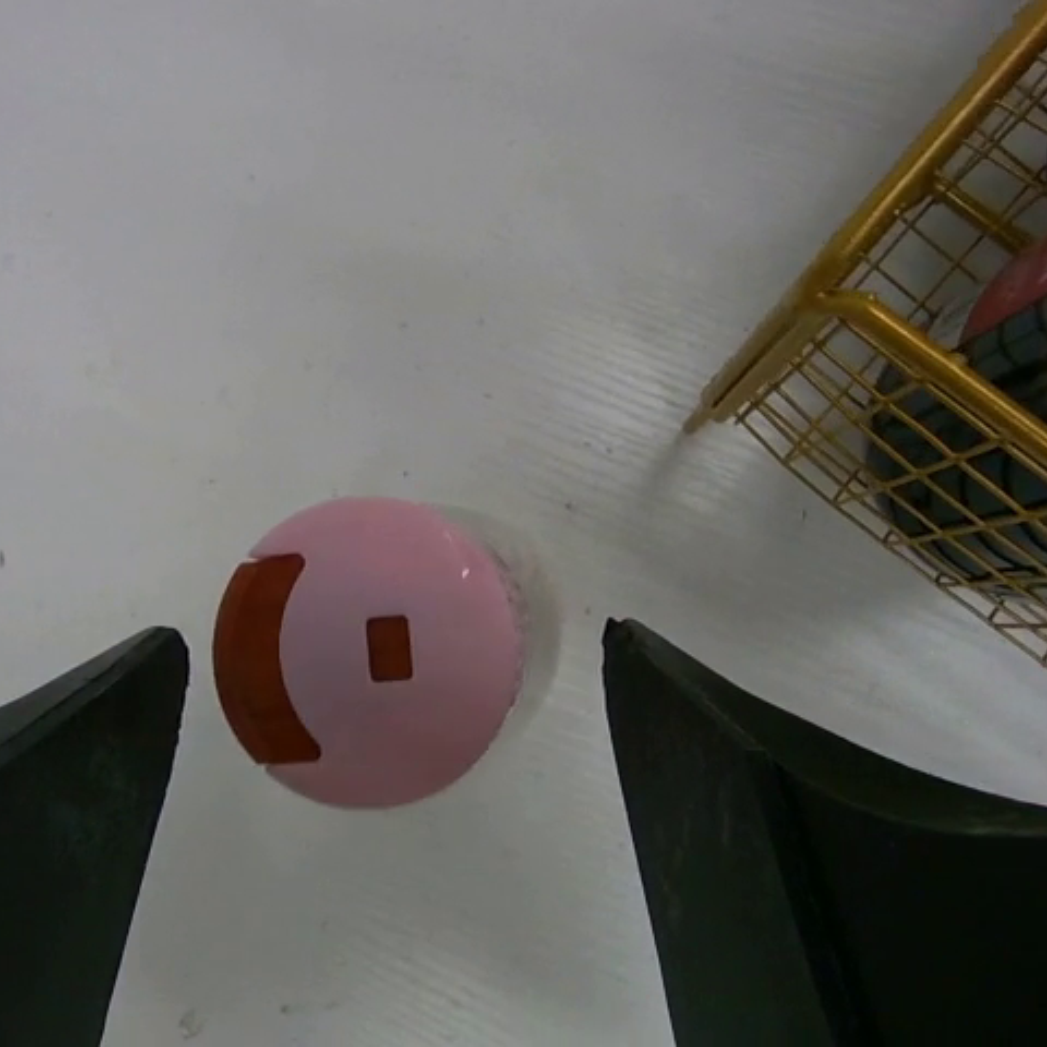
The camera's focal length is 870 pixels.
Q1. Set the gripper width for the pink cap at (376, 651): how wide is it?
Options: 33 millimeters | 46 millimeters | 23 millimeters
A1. 46 millimeters

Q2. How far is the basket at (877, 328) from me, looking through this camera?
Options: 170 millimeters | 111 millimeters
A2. 111 millimeters

